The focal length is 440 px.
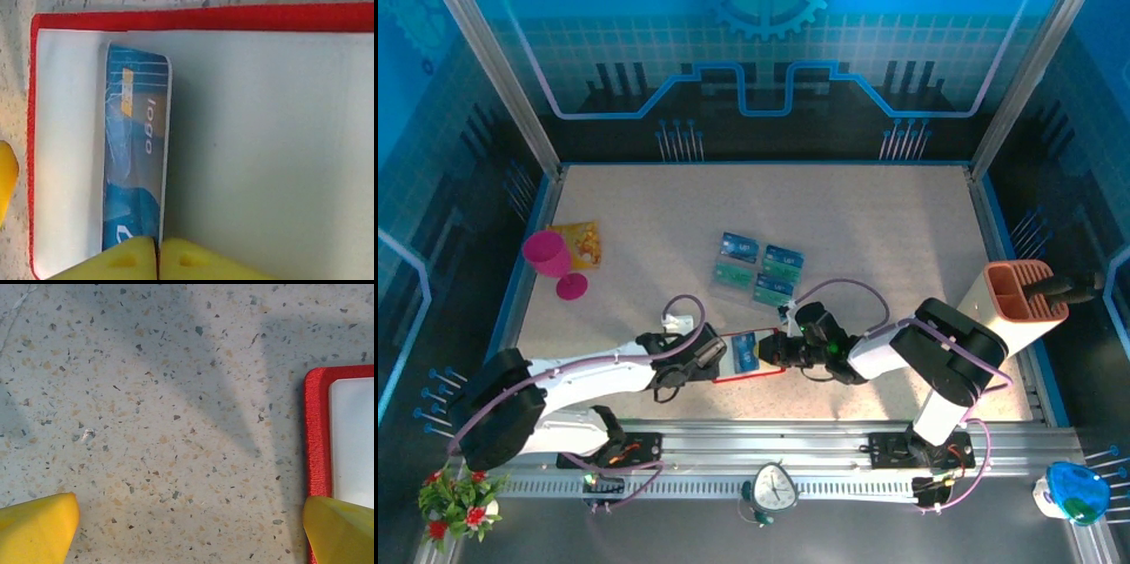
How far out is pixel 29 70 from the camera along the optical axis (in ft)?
0.572

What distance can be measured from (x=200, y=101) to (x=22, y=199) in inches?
5.09

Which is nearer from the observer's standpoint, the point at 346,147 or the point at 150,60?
the point at 346,147

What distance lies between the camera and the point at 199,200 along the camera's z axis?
0.332ft

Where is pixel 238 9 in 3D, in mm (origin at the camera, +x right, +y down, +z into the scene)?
(11, -27, 91)

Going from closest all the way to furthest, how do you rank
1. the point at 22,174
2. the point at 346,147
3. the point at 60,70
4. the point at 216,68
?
1. the point at 346,147
2. the point at 216,68
3. the point at 60,70
4. the point at 22,174

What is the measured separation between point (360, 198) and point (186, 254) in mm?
32

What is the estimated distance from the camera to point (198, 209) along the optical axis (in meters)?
0.102

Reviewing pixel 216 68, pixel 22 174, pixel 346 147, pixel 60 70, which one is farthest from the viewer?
pixel 22 174

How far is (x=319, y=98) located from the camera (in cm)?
7.6

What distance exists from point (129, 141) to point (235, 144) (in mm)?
26

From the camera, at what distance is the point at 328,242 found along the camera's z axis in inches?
3.10

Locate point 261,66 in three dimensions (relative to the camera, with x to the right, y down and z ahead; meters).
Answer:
(0.014, -0.014, 0.085)

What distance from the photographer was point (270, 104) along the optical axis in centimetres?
8.4

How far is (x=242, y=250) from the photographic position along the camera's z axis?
0.093m

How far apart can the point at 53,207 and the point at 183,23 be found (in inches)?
3.51

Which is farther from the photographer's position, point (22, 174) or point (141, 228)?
point (22, 174)

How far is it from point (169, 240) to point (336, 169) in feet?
0.114

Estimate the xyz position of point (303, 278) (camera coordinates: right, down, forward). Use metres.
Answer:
(0.021, 0.025, 0.083)

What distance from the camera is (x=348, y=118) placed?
7.3cm

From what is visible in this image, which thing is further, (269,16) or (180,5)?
(180,5)

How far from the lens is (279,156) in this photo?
84 millimetres

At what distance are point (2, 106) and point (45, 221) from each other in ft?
0.243
